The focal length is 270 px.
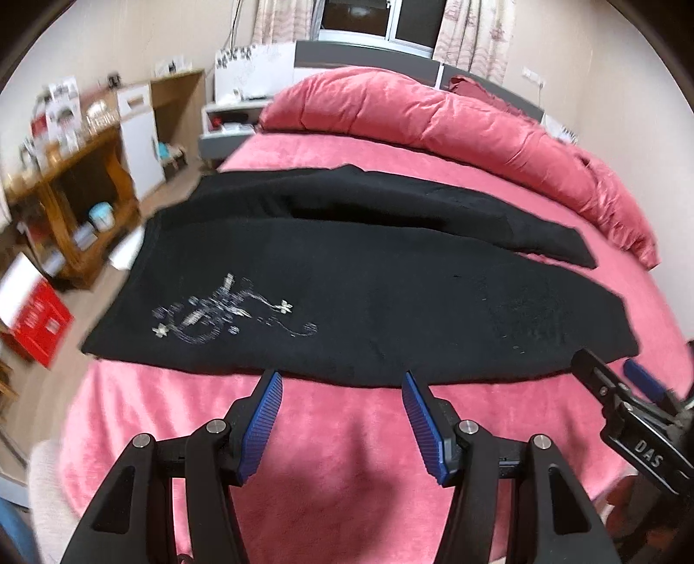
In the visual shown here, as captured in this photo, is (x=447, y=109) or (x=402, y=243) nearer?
(x=402, y=243)

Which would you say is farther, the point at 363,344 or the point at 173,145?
the point at 173,145

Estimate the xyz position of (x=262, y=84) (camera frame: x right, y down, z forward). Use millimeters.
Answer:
(-519, -1429, 1257)

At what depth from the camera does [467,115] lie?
0.53 m

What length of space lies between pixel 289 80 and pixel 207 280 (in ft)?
5.75

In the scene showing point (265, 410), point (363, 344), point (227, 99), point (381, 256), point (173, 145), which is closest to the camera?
point (265, 410)

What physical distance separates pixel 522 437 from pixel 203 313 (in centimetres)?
32.1

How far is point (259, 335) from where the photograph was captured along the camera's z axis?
215mm

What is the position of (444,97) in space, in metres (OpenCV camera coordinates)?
(0.298, -0.590, 0.557)

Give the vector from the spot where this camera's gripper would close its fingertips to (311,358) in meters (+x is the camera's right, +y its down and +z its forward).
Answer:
(-0.024, 0.010, 0.080)

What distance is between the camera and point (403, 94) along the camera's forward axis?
525 mm

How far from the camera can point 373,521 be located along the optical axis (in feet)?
0.45

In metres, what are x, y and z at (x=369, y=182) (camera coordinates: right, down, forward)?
(0.039, -0.163, 0.335)

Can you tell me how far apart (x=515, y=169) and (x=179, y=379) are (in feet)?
2.86

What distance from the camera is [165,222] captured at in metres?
0.29

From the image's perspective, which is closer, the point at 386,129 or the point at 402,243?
the point at 402,243

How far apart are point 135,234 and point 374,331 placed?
1346mm

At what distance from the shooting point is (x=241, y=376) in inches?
7.77

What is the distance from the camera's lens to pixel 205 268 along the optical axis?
0.831 ft

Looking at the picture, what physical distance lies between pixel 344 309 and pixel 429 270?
114mm

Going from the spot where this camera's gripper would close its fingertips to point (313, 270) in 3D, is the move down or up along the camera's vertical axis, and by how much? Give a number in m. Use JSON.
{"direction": "up", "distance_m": 0.067}

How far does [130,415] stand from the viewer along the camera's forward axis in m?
0.15

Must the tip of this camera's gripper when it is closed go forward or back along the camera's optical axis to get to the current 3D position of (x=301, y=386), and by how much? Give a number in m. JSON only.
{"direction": "forward", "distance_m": 0.070}

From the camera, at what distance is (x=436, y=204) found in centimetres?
32.8

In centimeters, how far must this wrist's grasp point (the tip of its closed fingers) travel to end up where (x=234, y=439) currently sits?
7.0

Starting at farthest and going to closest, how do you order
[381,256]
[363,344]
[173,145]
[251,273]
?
[173,145] > [381,256] > [251,273] > [363,344]

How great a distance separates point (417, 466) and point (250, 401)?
0.15 meters
